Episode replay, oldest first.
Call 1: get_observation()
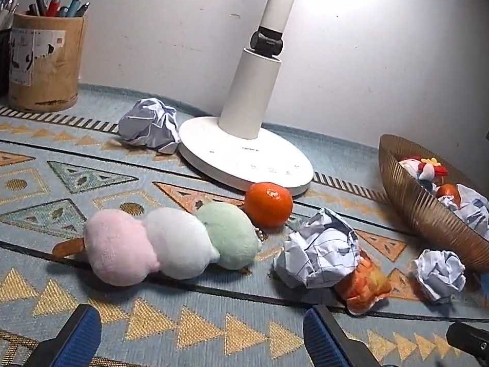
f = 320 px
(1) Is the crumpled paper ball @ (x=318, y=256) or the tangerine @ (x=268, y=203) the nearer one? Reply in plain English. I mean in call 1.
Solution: The crumpled paper ball is closer.
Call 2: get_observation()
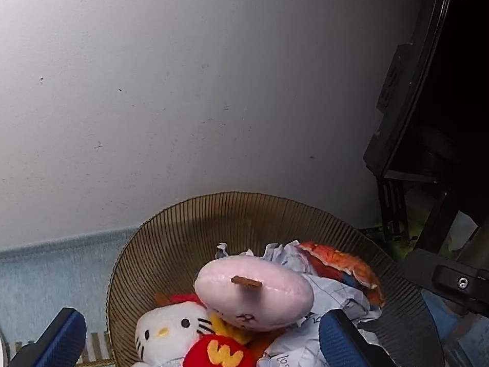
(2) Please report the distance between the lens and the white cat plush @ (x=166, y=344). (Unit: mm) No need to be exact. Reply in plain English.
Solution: I'd estimate 162 millimeters.
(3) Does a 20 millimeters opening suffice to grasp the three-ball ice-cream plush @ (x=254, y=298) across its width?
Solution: No
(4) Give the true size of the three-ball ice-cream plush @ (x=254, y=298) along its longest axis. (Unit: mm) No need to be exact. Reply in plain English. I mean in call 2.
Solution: It's 56 millimeters long.
